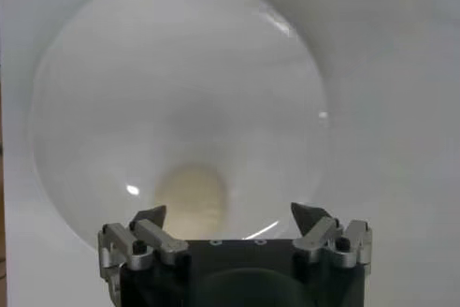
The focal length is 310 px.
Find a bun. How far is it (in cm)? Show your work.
Location: (191, 197)
Edges: (155, 202), (225, 202)
Apparent size = 225 - 155 = 70 px
Actual size ≈ 8.0 cm
Distance from the camera = focal length · actual size / apparent size = 310 · 8.0 / 70 = 35.4 cm
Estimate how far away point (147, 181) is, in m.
0.344
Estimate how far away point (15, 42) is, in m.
0.315
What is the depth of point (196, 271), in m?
0.139
